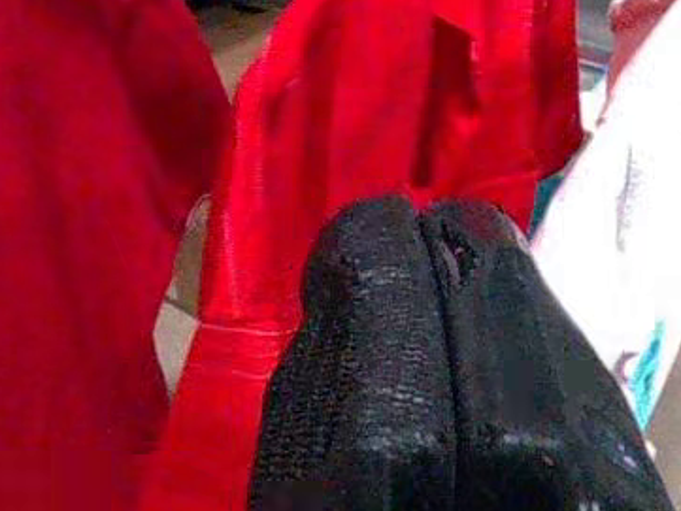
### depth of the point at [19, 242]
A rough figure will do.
41 cm

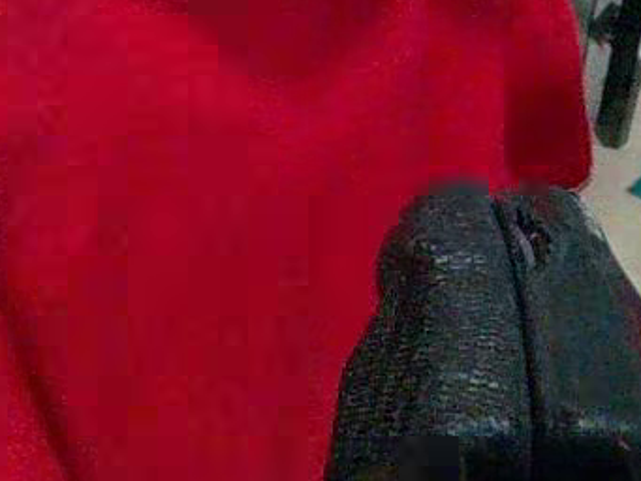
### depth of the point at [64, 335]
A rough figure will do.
26 cm

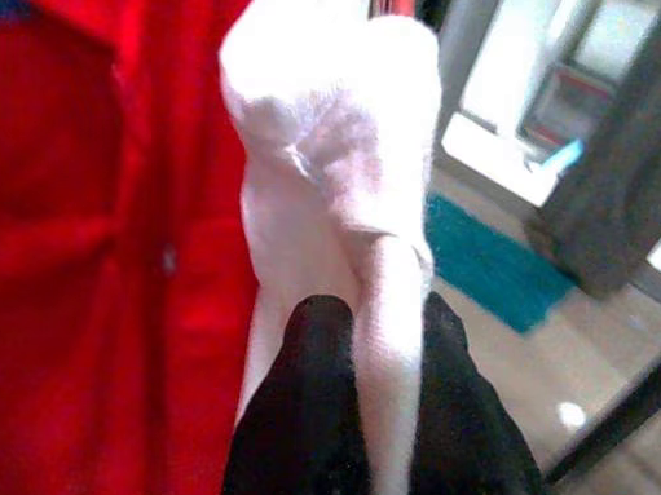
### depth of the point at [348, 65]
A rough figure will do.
8 cm

